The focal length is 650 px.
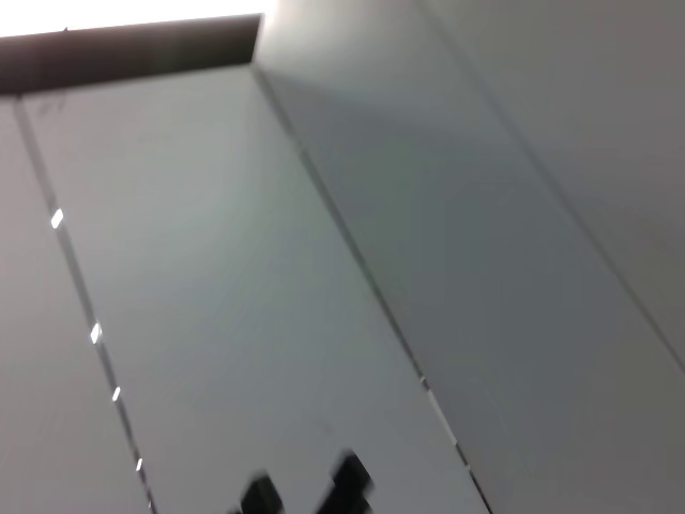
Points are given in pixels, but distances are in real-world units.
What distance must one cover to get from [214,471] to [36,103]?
25.02 inches

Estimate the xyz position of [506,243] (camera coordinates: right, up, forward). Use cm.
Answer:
(19.1, 1.8, 79.1)

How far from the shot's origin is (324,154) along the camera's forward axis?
1066 mm

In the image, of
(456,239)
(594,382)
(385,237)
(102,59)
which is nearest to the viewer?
(594,382)

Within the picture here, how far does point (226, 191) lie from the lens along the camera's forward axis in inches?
40.62

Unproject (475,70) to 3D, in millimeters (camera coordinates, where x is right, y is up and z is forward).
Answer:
(153, 228, 789)

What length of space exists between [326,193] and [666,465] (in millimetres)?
632

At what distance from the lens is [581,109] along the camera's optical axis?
26.84 inches

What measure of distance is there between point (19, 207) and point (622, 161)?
792 mm

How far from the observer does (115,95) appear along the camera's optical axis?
106.9 cm

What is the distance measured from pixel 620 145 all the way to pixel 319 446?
0.527 meters

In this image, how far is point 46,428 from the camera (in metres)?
0.797

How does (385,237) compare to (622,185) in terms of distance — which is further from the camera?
(385,237)

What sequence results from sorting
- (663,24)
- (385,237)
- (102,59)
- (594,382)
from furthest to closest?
(102,59) > (385,237) > (594,382) > (663,24)

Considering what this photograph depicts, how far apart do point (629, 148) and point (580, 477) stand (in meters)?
0.379

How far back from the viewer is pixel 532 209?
75.3cm

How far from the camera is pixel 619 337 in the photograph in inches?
27.16

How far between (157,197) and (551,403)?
0.635 m

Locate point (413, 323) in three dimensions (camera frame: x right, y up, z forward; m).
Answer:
(0.094, -0.097, 0.957)

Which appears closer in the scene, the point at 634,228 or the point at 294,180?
the point at 634,228

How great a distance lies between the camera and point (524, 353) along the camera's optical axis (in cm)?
79.3

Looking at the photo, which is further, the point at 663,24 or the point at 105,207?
the point at 105,207

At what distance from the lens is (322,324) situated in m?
0.960
